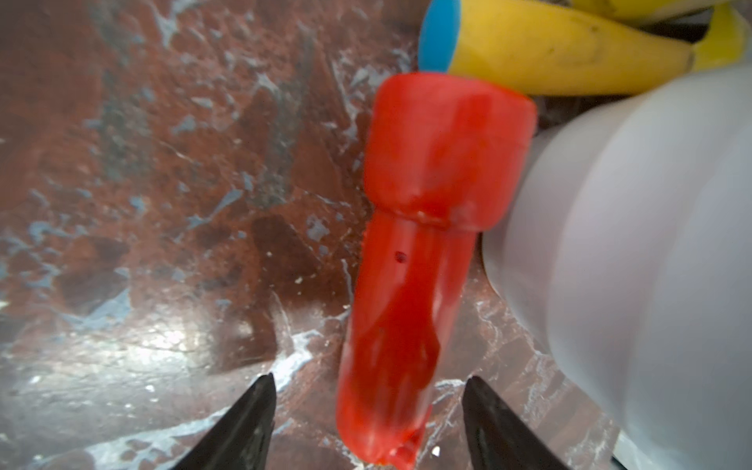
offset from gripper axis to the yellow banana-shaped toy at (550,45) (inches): right by 2 / up by 4
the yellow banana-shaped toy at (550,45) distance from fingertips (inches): 5
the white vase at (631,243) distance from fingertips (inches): 3
